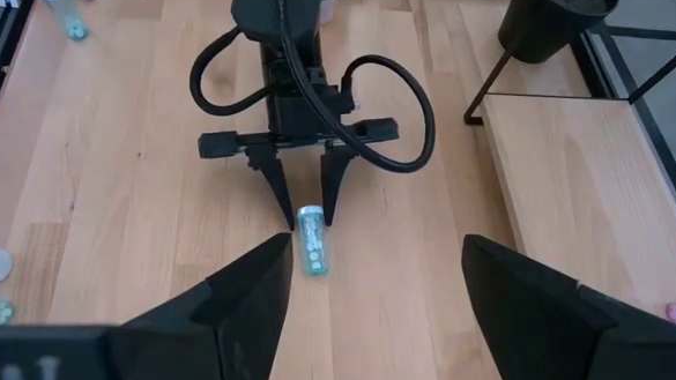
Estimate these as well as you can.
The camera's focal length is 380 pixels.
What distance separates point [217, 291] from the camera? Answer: 7.1 centimeters
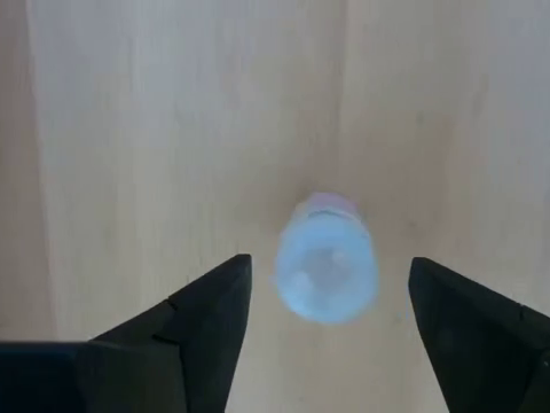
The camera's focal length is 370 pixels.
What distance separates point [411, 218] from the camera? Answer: 16.5 centimeters
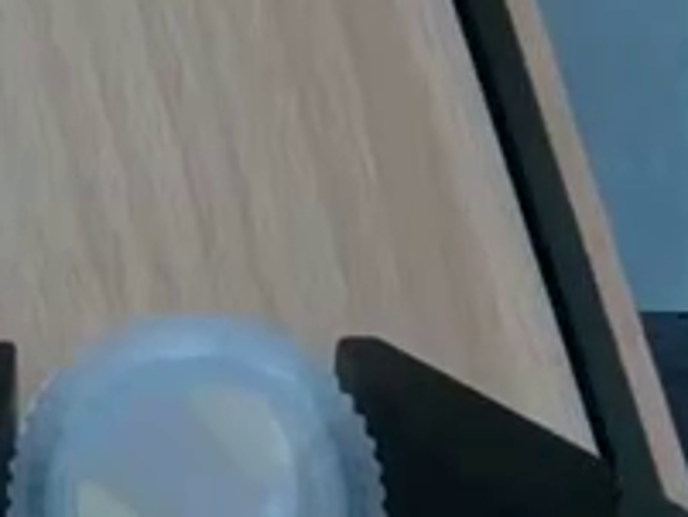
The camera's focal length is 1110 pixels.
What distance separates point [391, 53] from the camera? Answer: 16.8 centimeters
